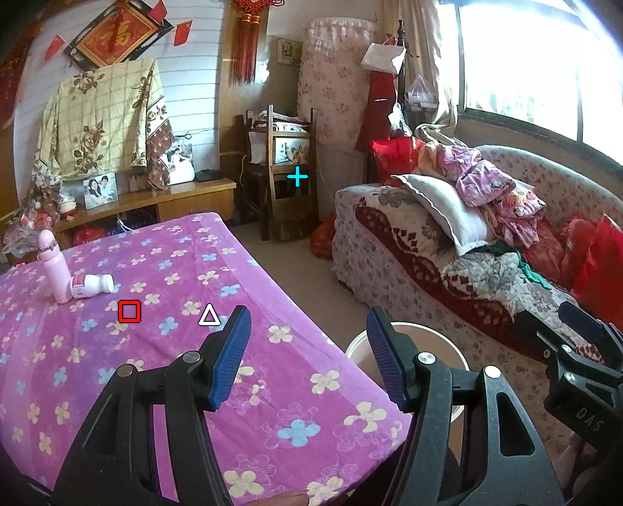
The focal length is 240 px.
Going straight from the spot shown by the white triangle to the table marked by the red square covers 17.1 centimetres.
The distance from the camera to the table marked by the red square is 35.0 centimetres.
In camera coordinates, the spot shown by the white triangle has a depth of 37.7 centimetres.
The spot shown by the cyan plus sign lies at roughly 161.9 centimetres from the camera.
